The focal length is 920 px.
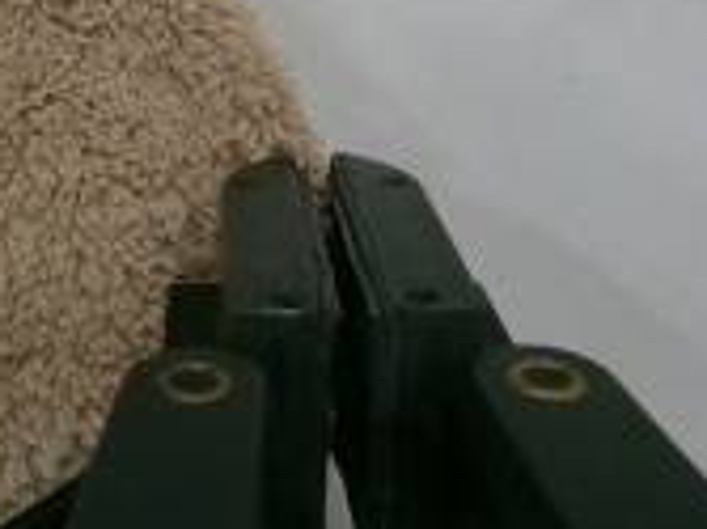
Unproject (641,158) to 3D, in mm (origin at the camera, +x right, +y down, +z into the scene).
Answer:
(41, -16, 140)

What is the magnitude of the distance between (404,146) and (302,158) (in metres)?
0.041

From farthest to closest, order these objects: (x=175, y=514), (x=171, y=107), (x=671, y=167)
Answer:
(x=671, y=167)
(x=171, y=107)
(x=175, y=514)

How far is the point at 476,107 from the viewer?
14.1cm

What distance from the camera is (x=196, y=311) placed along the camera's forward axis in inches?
3.32

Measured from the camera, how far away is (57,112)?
101 millimetres

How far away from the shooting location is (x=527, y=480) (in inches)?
2.45

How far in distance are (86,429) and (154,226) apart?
2.2cm

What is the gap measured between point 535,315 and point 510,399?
62mm

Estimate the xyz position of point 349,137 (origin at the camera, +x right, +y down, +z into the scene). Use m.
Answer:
(-0.001, -0.019, 0.137)

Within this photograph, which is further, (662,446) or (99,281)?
(99,281)

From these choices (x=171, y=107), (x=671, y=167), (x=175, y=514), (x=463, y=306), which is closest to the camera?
(x=175, y=514)

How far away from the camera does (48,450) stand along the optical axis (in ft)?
0.289

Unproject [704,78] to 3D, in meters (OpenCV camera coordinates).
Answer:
(0.053, -0.029, 0.147)

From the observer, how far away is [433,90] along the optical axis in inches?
5.57

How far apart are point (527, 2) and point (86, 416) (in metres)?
0.099

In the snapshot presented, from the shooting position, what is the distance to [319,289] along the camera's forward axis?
79 millimetres

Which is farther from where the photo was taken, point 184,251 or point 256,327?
point 184,251

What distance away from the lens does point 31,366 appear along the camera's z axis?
0.296 feet

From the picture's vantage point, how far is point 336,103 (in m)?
0.139

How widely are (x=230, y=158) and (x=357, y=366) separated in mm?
30

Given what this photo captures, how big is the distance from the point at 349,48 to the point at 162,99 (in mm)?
49

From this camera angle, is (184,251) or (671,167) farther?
(671,167)
